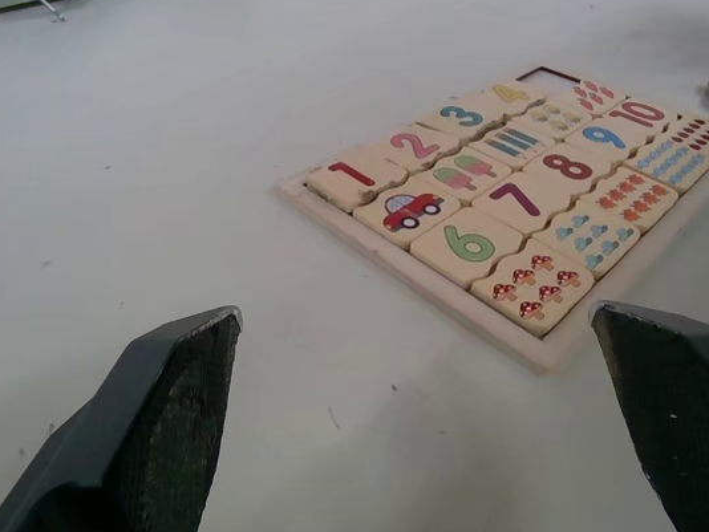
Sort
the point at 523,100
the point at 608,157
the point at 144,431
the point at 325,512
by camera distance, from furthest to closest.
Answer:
the point at 523,100 > the point at 608,157 > the point at 325,512 > the point at 144,431

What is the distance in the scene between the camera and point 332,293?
17.0cm

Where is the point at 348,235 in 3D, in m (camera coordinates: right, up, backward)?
(-0.002, 0.011, -0.190)

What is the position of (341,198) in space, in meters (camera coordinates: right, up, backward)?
(-0.005, 0.026, -0.199)

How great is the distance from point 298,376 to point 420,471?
0.04 metres

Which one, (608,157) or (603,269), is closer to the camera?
(603,269)

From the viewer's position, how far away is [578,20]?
14.52 inches

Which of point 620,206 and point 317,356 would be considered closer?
point 317,356

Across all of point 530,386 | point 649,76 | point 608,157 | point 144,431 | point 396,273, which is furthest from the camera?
point 649,76

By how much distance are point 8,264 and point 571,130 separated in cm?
23.8

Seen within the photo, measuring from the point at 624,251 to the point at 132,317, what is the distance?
0.548 feet

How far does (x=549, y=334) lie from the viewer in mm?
158

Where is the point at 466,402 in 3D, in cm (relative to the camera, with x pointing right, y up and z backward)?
(3.0, -3.7, -14.2)

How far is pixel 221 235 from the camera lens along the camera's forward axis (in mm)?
189

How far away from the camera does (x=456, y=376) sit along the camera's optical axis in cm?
14.8

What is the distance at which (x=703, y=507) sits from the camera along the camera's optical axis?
6.9 cm

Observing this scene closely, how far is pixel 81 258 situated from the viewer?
0.18m

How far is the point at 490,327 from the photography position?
160 millimetres

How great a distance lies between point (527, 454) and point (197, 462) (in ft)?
0.29

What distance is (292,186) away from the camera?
21.1 centimetres

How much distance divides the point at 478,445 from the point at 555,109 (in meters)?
0.19

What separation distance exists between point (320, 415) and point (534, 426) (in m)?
0.06

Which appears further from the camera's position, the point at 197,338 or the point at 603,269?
the point at 603,269
